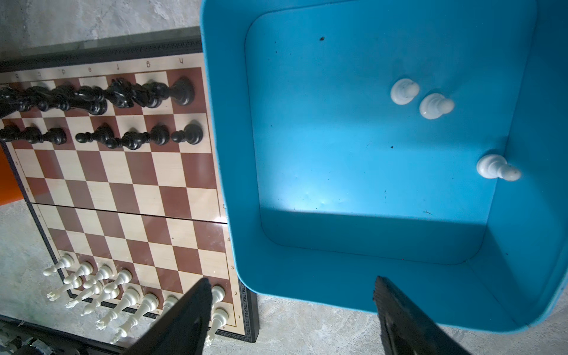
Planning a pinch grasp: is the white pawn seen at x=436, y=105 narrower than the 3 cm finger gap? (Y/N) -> Y
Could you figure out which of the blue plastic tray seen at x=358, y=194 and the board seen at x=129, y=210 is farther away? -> the board
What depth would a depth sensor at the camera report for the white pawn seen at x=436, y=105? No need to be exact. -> 13 cm
